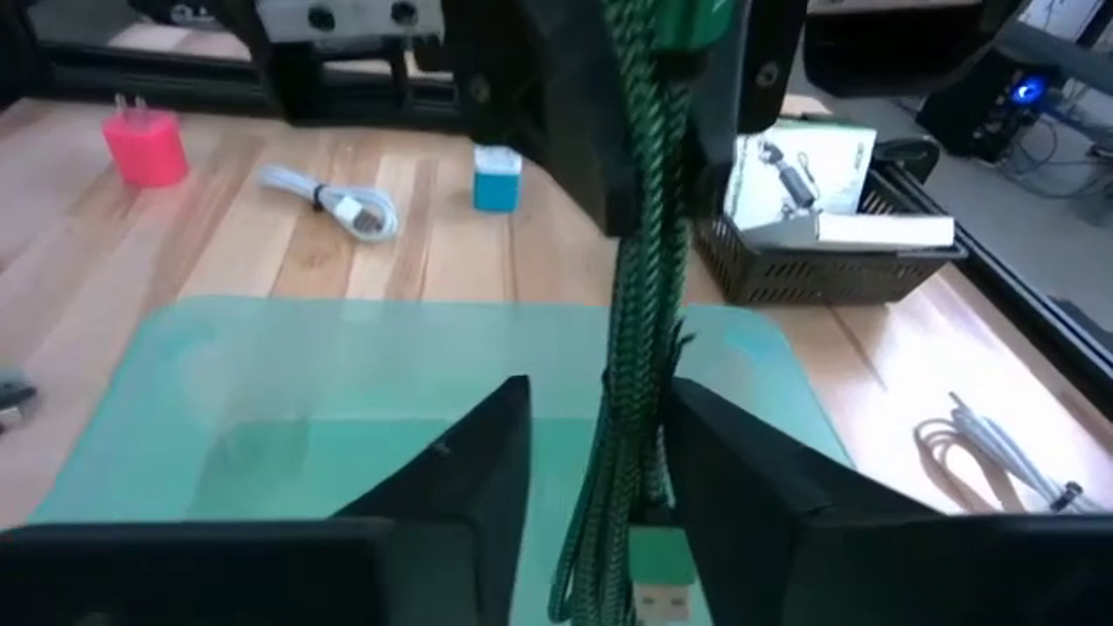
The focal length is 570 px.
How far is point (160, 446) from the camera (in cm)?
20.5
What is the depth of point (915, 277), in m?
0.360
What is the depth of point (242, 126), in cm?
44.9
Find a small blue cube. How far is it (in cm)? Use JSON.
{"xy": [496, 188], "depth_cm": 39.7}
